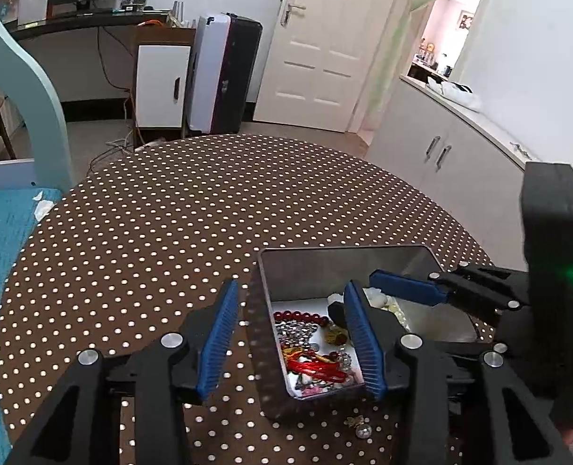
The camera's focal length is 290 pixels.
### Tell which is farther away: point x=310, y=329 or point x=446, y=145. Return JSON.
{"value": "point x=446, y=145"}

### Does point x=295, y=118 or point x=255, y=424 sit farther from the camera? Return JSON.
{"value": "point x=295, y=118"}

### Depth-wise, which is further back, point x=350, y=40 or point x=138, y=100? Return JSON.
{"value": "point x=350, y=40"}

### depth of point x=258, y=92
[metres] Return JSON.
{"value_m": 1.99}

### Give me the direct distance from point x=350, y=40 to point x=255, y=424. [metres] Return JSON.
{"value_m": 2.32}

